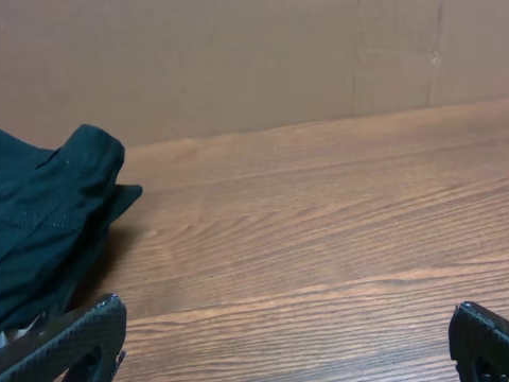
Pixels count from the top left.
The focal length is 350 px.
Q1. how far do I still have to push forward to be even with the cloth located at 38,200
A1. about 15.9 cm

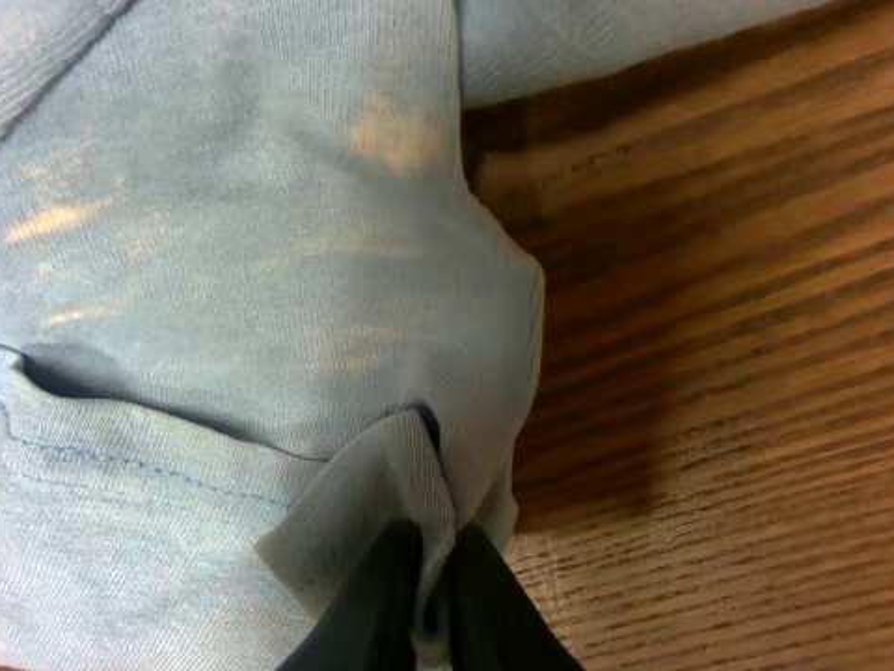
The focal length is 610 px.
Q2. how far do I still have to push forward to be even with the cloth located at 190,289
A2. about 1.4 cm

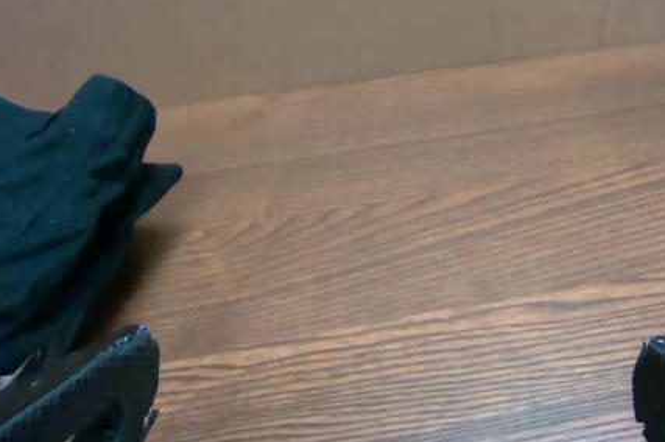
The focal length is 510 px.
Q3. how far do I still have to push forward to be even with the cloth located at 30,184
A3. about 16.0 cm

